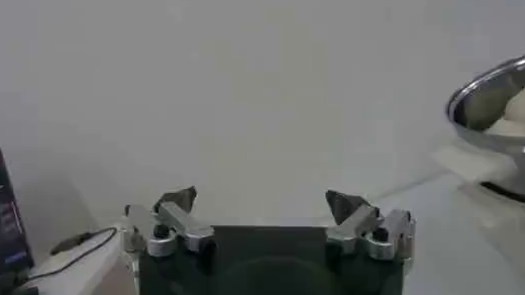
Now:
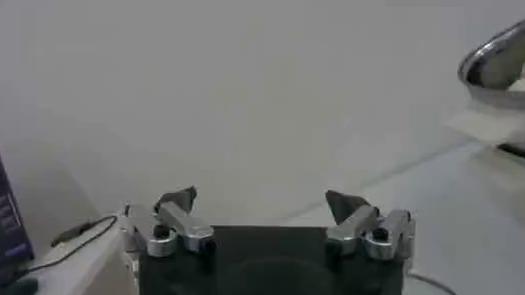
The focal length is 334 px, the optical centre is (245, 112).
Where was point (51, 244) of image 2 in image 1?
[51, 253]
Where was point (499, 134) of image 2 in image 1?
[478, 172]
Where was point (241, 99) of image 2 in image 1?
[242, 119]
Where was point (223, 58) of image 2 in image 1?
[226, 79]
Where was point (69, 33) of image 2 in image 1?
[79, 49]
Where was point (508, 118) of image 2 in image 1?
[487, 159]
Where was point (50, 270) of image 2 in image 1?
[51, 278]
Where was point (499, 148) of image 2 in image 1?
[480, 184]
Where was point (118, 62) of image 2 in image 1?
[125, 78]
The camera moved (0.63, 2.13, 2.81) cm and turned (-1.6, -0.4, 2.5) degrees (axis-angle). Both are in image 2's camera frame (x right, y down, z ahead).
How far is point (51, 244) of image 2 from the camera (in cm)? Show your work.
Same point in image 1: (51, 253)
Lens distortion: small
With the camera's turn undone = (51, 253) rotated by (1.6, 0.4, -2.5) degrees = (62, 250)
Shift in x = 62 - 51 = 11 px
Pixels from centre = 62 - 245 = -183 px
Depth = (focal length · move right - pixels from centre · move ahead) / shift = (334 · 0.63 - (-183) · 2.81) / 11 = (210.42 - (-514.23)) / 11 = 724.65 / 11 = 65.9 cm
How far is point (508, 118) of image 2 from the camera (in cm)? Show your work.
Same point in image 1: (487, 159)
Lens distortion: small
With the camera's turn undone = (487, 159) rotated by (1.6, 0.4, -2.5) degrees = (491, 139)
Shift in y = 139 - 118 = 21 px
Pixels from centre = 139 - 112 = 27 px
Depth = (focal length · move down - pixels from centre · move ahead) / shift = (334 · 2.13 - 27 · 2.81) / 21 = (711.42 - 75.87) / 21 = 635.55 / 21 = 30.3 cm
